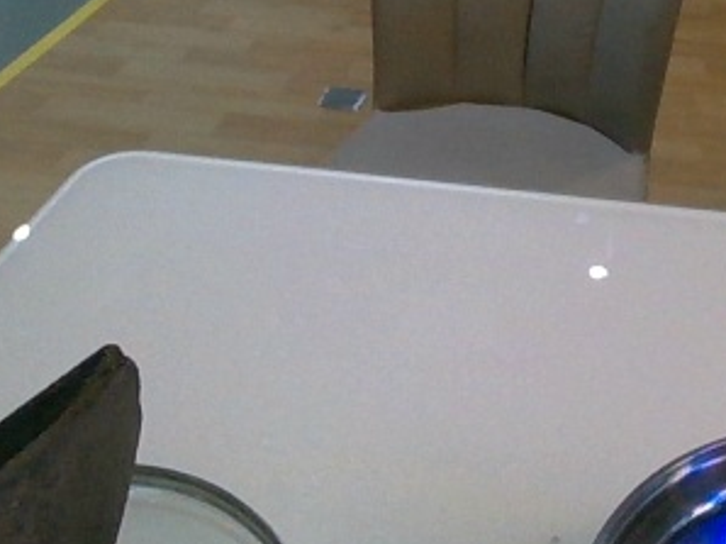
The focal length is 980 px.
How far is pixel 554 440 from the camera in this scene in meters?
0.58

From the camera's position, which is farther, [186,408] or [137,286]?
[137,286]

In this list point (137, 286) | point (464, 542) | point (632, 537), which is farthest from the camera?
point (137, 286)

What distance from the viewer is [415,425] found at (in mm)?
598

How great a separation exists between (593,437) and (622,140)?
3.079ft

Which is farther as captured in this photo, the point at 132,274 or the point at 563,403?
the point at 132,274

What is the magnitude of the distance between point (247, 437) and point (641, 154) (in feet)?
3.34

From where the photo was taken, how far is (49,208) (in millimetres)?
812

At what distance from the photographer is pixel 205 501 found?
1.783ft

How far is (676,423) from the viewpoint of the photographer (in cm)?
59.2

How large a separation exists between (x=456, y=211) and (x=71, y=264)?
0.981 ft

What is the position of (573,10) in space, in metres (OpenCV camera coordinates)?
(0.312, -0.386, 1.396)

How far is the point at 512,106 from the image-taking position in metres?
1.54

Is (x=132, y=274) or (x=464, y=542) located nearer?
(x=464, y=542)

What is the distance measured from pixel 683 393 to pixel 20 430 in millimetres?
577

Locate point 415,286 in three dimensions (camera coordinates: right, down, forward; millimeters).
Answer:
(39, 10, 714)

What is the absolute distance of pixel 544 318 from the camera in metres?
0.68

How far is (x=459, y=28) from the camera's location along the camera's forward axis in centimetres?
147.5

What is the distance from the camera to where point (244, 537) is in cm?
52.7

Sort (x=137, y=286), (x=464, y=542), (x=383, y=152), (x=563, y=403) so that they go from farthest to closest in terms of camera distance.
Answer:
(x=383, y=152)
(x=137, y=286)
(x=563, y=403)
(x=464, y=542)

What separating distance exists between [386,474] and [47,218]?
38.8 centimetres

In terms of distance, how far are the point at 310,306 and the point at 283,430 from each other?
0.406 feet

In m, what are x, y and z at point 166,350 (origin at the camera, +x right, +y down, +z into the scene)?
(-0.129, 0.050, 0.665)
